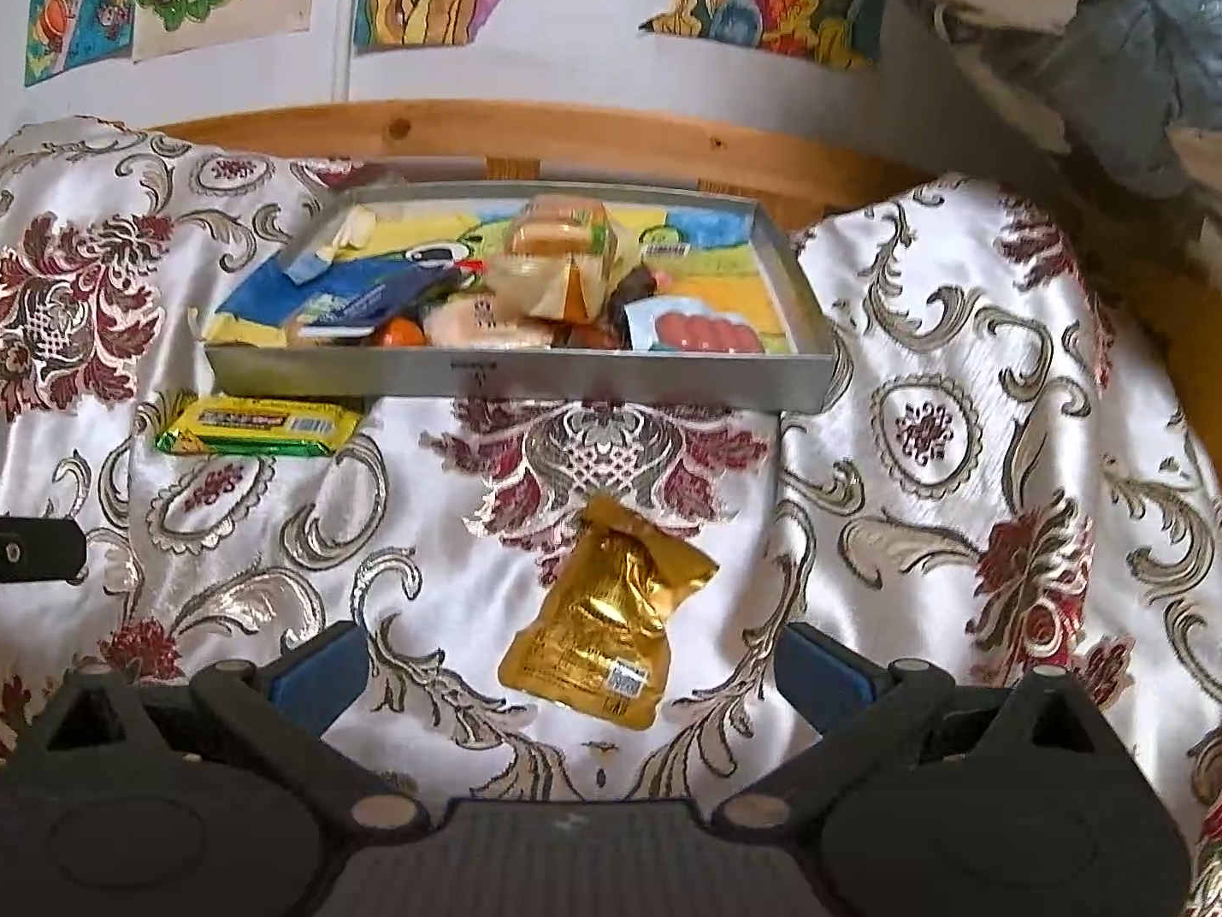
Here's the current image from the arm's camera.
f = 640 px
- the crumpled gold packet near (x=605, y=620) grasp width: 2.3 in.
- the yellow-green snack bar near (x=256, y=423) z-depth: 12.2 in.
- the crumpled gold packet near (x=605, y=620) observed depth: 9.6 in.
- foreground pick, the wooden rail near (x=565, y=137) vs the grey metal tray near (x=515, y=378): The grey metal tray.
